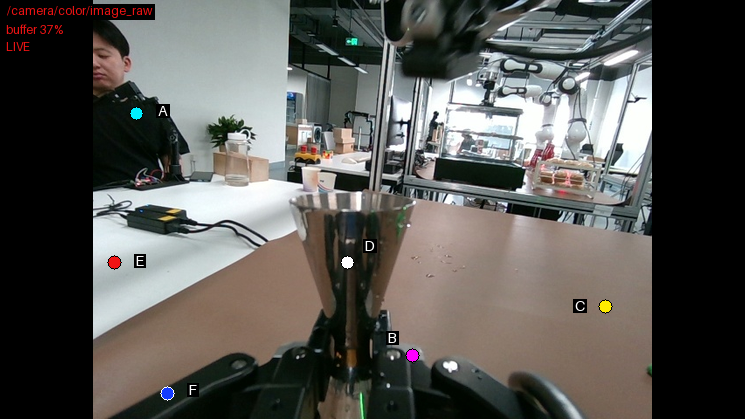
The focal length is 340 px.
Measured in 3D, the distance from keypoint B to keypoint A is 52.7 inches.
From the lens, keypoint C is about 23.4 inches away.
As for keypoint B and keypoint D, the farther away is keypoint B.
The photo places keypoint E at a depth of 23.1 inches.
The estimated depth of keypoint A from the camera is 45.3 inches.
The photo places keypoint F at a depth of 3.8 inches.
